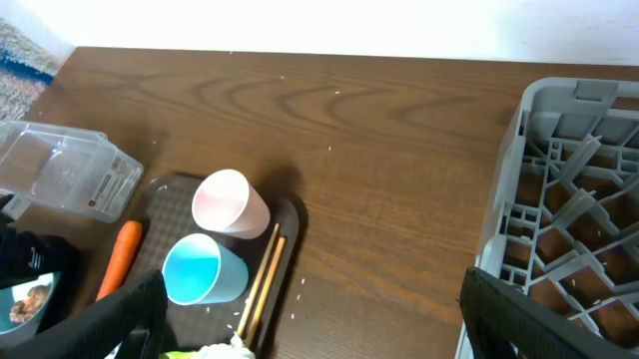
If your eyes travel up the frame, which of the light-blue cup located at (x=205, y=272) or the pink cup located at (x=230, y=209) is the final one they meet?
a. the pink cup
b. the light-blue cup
a
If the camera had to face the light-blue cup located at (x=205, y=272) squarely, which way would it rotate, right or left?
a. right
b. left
b
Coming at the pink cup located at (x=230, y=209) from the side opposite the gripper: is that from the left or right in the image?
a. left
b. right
a
